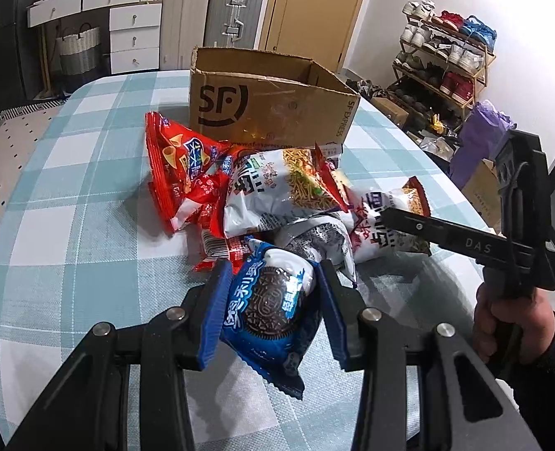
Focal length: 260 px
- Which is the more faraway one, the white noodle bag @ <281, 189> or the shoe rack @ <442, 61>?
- the shoe rack
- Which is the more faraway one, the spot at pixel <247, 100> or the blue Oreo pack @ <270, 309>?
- the spot at pixel <247, 100>
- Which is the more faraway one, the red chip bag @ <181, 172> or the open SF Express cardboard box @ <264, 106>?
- the open SF Express cardboard box
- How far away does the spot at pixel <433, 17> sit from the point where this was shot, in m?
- 1.177 metres
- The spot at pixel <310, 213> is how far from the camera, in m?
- 0.215 metres
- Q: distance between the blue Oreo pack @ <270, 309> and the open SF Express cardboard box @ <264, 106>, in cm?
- 27.7 centimetres
